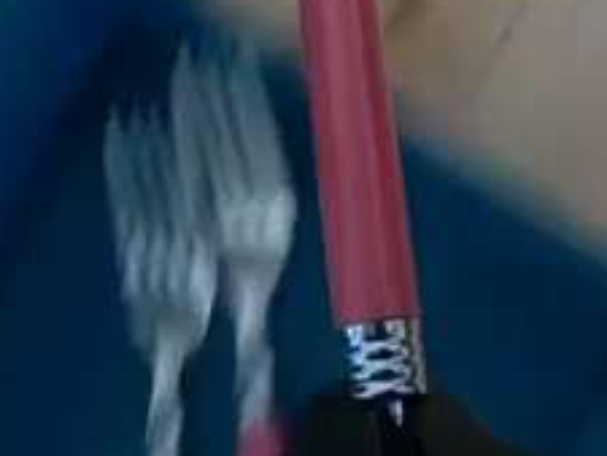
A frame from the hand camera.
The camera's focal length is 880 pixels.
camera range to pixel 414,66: 24.5 cm
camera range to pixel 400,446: 8.9 cm
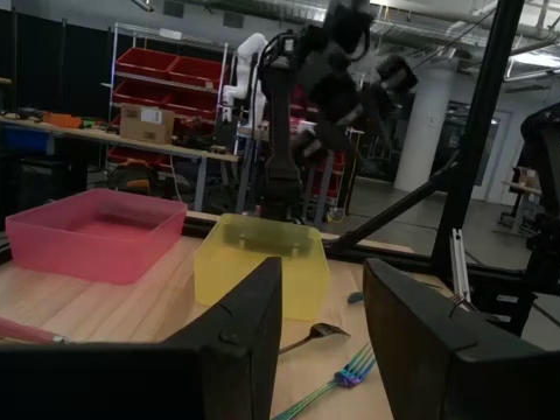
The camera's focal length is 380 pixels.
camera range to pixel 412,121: 482.9 cm
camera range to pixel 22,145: 309.5 cm
